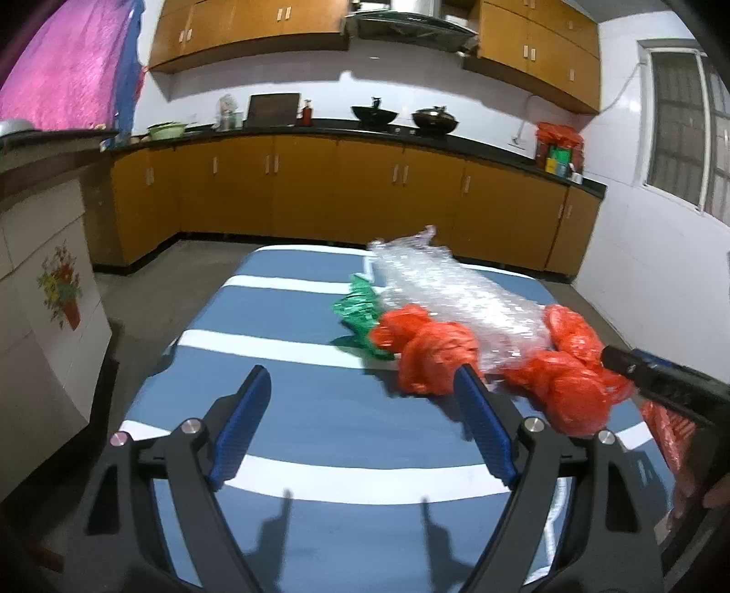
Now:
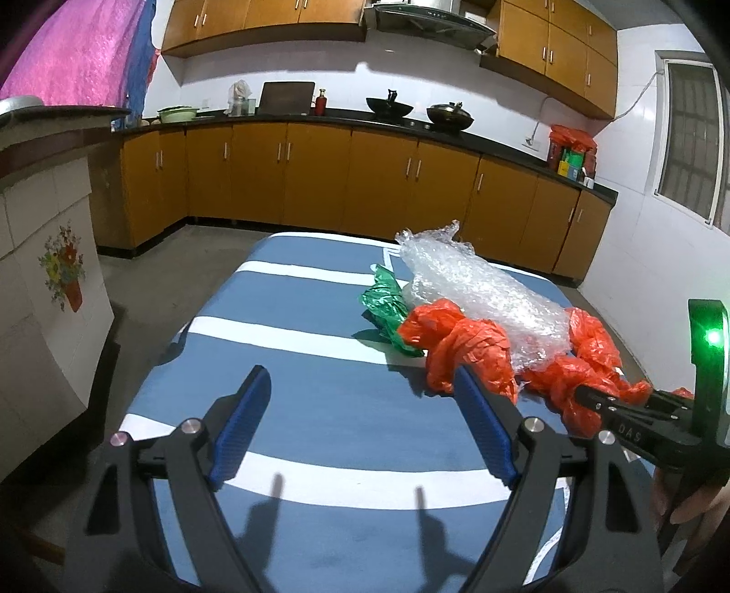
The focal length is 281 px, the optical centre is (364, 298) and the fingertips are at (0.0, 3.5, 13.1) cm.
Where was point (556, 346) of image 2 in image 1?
[530, 344]
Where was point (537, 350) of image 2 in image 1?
[509, 349]
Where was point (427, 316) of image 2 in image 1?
[394, 321]
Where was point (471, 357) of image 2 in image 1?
[438, 359]
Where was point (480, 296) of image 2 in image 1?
[449, 299]
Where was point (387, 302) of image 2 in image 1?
[360, 309]
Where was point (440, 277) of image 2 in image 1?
[410, 283]
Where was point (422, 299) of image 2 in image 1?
[393, 305]
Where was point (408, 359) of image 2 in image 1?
[382, 362]
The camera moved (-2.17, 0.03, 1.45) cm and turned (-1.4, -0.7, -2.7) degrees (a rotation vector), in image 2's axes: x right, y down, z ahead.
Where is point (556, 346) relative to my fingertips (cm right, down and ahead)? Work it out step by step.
Match in image 1: (530, 344)
Lens distortion: too large to triangulate
Depth ≈ 21.0 cm
Right of the camera ≈ 17.7 cm
Down from the camera ≈ 4.4 cm
Offset = (right, down, depth) - fingertips = (17.7, 4.4, 21.0) - (0.0, 3.5, 13.1) = (17.7, 0.9, 7.9) cm
Between the fingers? no
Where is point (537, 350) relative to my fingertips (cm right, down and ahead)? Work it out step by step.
Match in image 1: (509, 349)
Lens distortion: too large to triangulate
Depth ≈ 21.1 cm
Right of the camera ≈ 15.4 cm
Down from the camera ≈ 4.6 cm
Offset = (right, down, depth) - fingertips = (15.4, 4.6, 21.1) - (0.0, 3.5, 13.1) = (15.4, 1.1, 8.0) cm
Between the fingers? no
